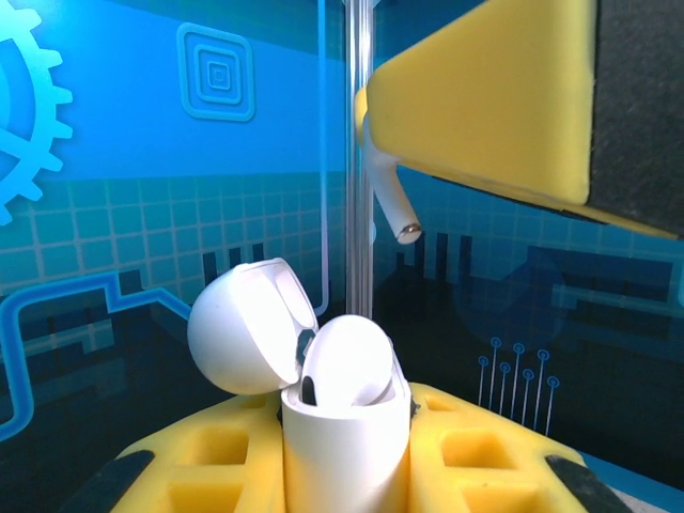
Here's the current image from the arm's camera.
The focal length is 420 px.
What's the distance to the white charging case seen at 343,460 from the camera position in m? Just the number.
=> 0.059
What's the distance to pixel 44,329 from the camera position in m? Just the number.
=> 0.443
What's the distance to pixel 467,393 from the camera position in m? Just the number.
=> 0.728
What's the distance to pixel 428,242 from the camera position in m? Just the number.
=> 0.728
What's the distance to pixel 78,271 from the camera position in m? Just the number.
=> 0.462
